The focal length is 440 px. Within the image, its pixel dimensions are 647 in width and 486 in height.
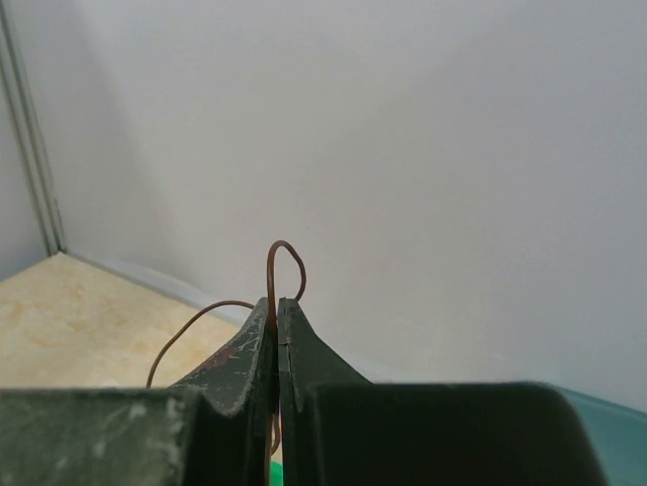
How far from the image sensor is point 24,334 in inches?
24.82

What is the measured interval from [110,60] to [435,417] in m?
0.731

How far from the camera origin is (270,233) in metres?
0.640

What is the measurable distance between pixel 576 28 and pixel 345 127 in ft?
0.789

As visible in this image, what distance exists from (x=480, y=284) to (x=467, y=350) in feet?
0.342

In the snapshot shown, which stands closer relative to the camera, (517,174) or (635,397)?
(517,174)

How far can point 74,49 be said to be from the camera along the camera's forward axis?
25.23 inches

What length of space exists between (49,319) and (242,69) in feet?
1.621

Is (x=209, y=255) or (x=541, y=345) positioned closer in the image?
(x=541, y=345)

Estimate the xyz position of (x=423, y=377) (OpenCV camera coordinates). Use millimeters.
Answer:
(142, 193, 638)

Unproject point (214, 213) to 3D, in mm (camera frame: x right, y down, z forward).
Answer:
(-169, -46, 668)

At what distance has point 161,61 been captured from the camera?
59.1cm

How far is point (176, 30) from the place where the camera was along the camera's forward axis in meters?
0.562

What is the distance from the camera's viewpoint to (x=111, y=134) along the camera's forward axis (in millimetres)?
686

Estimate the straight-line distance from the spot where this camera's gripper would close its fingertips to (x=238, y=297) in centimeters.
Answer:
59.7

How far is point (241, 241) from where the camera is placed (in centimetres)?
67.2

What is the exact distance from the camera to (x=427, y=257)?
1.826 ft

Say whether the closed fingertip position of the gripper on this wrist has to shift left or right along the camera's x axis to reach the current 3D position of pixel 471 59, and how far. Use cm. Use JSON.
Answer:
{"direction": "right", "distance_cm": 16.2}

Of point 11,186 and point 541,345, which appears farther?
point 11,186

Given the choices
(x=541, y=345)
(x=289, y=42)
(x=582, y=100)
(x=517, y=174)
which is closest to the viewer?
(x=582, y=100)

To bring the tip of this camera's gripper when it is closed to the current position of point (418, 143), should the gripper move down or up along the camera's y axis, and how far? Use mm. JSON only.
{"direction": "up", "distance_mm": 133}

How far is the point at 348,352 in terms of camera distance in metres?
0.679

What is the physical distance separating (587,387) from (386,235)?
0.988 ft

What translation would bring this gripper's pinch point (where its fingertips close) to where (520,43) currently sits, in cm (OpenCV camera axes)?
(19.9, -20.9, 27.6)

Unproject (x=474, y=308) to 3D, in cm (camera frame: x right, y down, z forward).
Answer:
(18.8, 8.2, 56.0)

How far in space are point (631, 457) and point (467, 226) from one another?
0.330m

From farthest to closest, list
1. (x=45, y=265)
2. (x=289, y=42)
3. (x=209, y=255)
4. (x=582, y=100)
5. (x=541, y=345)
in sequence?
(x=45, y=265)
(x=209, y=255)
(x=541, y=345)
(x=289, y=42)
(x=582, y=100)
